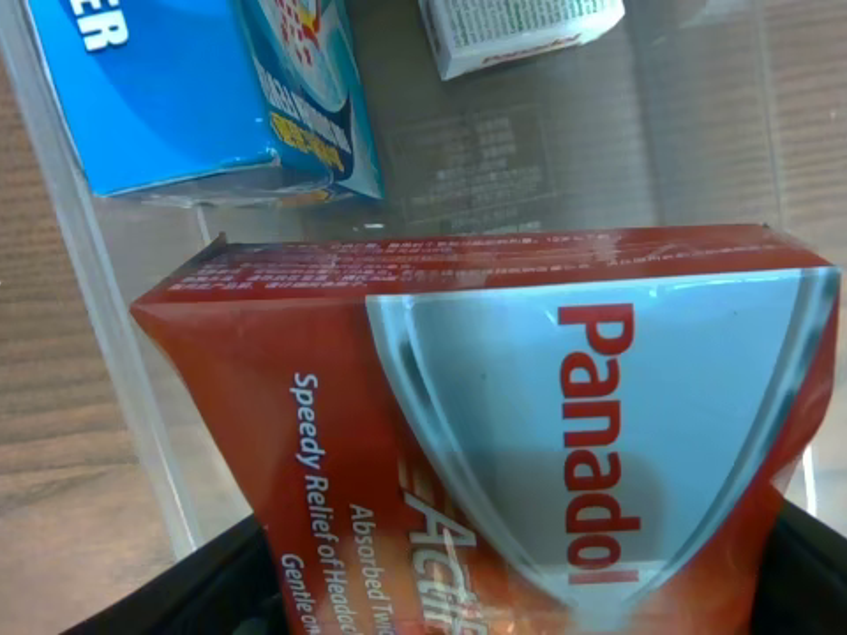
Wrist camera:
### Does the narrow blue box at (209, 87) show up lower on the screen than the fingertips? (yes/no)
No.

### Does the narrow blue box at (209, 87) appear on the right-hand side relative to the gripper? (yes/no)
No.

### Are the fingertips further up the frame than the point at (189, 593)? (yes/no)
Yes.

